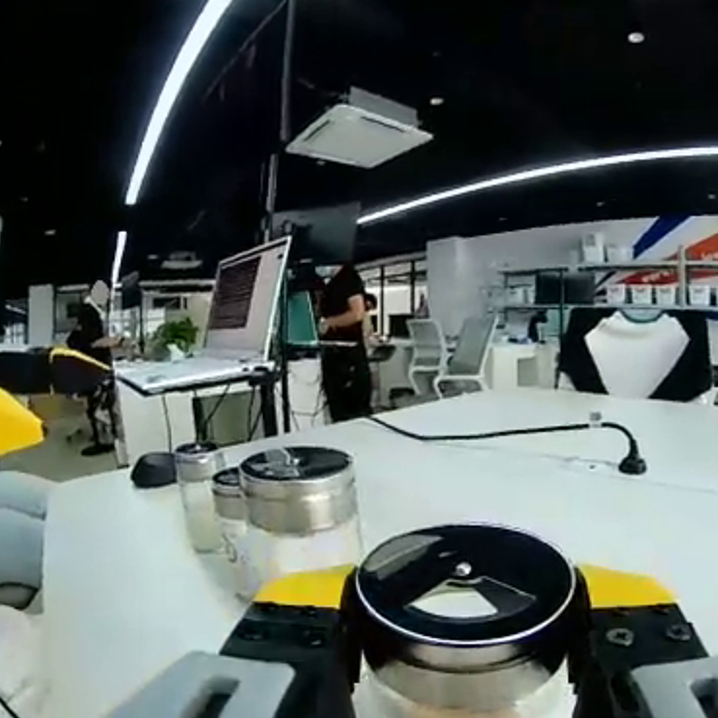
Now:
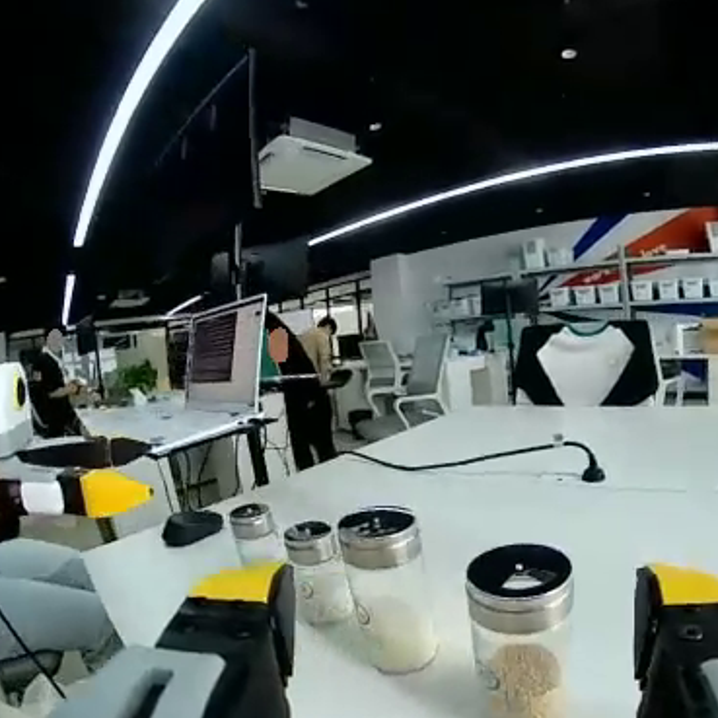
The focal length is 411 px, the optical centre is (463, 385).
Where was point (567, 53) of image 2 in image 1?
[634, 36]
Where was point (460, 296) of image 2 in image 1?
[515, 285]
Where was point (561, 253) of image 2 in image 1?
[621, 250]
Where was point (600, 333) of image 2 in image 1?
[654, 321]
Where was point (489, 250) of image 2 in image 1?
[548, 240]
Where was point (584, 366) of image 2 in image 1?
[634, 355]
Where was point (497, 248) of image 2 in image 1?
[556, 239]
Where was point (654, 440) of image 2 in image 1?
[703, 436]
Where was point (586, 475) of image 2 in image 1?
[624, 465]
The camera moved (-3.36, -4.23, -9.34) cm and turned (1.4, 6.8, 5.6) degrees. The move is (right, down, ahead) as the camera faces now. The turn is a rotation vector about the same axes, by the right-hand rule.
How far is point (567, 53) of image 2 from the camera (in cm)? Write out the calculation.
In image 1: (634, 36)
Lens distortion: too large to triangulate
Estimated depth ≈ 167.0 cm
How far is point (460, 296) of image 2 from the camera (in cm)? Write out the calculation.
In image 1: (515, 285)
Lens distortion: small
With the camera's turn undone = (515, 285) rotated by (-1.4, -6.8, -5.6) degrees = (456, 294)
Parallax in x = 456 − 460 = -4 px, too small to triangulate
Estimated depth ≈ 594.8 cm
